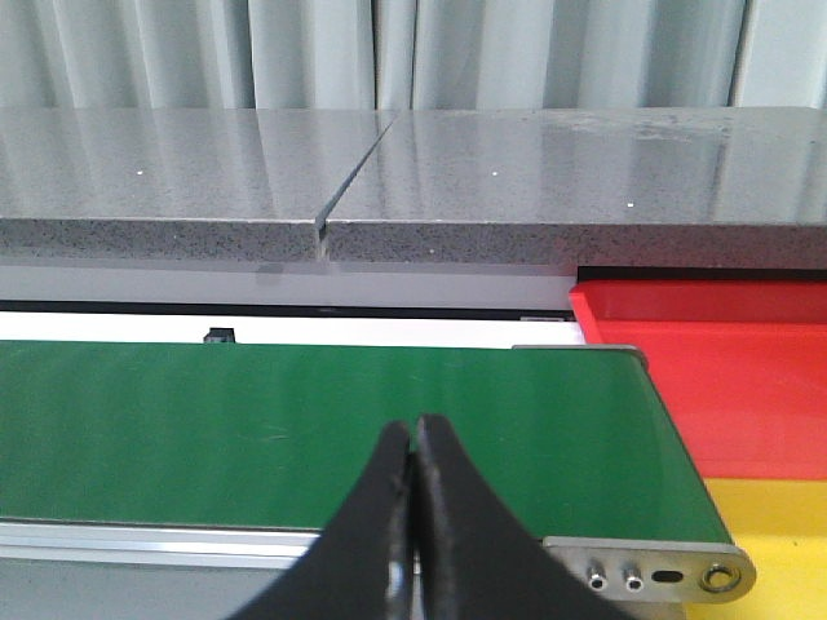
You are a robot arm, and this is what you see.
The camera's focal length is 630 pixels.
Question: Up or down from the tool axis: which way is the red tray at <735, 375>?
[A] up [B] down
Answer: [B]

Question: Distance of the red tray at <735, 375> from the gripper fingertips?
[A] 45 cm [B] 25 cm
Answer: [A]

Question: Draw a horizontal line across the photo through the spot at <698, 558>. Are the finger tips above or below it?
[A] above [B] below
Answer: [A]

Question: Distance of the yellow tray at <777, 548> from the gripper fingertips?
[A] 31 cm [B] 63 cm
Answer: [A]

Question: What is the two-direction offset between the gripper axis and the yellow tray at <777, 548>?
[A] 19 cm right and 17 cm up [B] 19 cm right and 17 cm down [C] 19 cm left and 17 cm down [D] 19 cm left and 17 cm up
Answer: [B]

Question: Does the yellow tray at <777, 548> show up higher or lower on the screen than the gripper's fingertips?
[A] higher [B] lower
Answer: [B]

